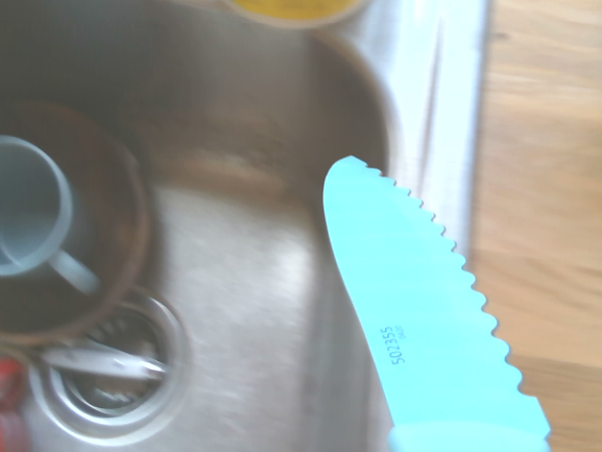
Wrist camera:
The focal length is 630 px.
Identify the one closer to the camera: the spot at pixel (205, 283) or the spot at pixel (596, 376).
the spot at pixel (596, 376)
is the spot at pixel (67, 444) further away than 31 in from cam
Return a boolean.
false
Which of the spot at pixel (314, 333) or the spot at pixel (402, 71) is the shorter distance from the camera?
the spot at pixel (402, 71)
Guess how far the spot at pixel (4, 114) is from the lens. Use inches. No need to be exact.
about 19 in
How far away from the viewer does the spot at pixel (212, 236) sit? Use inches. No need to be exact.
about 21 in
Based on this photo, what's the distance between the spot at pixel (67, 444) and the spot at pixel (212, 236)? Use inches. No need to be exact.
about 8 in
